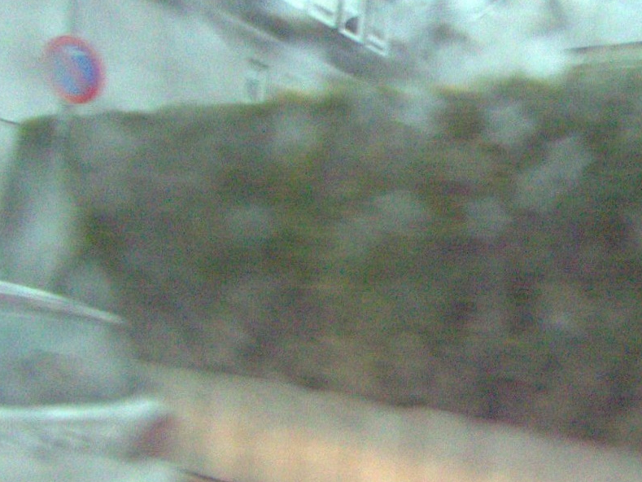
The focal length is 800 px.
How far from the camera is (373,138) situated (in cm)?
522

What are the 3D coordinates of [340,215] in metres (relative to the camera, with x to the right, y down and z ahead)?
(0.14, -0.16, 5.37)

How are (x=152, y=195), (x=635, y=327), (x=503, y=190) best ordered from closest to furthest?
1. (x=635, y=327)
2. (x=503, y=190)
3. (x=152, y=195)

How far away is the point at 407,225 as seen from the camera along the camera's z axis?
16.4 feet

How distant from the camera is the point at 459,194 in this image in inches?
188

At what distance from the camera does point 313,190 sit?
5.54 meters

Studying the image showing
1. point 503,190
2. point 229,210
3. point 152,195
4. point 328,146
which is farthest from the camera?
point 152,195

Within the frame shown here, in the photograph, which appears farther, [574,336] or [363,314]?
[363,314]

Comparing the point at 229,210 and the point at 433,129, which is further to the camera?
the point at 229,210

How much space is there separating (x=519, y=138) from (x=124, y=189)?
361 cm

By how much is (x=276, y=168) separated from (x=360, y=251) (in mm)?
941

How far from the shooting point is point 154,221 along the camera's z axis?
22.0 ft

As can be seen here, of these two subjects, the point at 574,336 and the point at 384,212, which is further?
the point at 384,212

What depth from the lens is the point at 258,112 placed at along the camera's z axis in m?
6.05

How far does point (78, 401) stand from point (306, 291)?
7.26ft

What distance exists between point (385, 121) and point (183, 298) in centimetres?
223

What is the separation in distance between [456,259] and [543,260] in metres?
0.58

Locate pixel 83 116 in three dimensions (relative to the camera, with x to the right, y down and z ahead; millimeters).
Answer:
(-2080, -1046, 7882)

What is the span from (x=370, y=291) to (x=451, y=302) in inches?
25.0

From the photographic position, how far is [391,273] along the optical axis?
16.6 feet

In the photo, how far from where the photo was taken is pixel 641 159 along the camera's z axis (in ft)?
13.3

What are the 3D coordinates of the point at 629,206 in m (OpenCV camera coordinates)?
(1.62, -0.19, 4.08)

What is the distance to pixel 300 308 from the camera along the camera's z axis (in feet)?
18.5
